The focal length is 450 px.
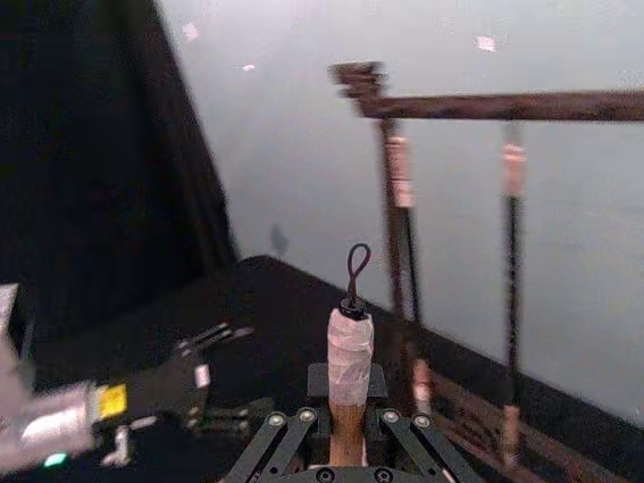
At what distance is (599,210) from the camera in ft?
1.238

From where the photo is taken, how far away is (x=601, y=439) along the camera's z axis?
1.373 ft

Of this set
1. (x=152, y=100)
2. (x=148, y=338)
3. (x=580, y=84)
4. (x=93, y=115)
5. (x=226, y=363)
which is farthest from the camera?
(x=152, y=100)

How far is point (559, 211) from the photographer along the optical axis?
0.405 meters

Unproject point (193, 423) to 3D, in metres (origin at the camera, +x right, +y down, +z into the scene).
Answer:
(-0.106, 0.150, 0.371)

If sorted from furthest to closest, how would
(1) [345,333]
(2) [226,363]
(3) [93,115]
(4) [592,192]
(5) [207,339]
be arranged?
(3) [93,115], (2) [226,363], (5) [207,339], (4) [592,192], (1) [345,333]

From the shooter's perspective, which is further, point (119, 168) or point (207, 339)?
point (119, 168)

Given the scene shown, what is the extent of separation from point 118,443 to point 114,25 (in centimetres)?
74.7

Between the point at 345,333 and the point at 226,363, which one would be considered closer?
the point at 345,333

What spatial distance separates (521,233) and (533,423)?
7.52 inches

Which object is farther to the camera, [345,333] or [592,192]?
[592,192]

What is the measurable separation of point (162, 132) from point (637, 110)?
85.6 cm

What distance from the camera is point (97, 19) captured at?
794 mm

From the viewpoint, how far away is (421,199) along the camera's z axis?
0.535 metres

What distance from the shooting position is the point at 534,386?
19.15 inches

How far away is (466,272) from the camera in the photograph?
1.723 ft

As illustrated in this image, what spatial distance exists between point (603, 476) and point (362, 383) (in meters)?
0.243

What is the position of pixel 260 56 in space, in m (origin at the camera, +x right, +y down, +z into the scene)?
(-0.092, -0.280, 0.669)

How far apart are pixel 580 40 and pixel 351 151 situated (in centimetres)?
30.9

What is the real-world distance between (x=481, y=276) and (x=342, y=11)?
34.5cm

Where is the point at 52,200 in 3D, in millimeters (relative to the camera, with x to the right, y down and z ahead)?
(-483, -74, 799)

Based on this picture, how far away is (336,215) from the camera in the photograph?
0.684 metres

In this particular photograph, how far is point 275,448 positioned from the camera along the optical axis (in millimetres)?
123
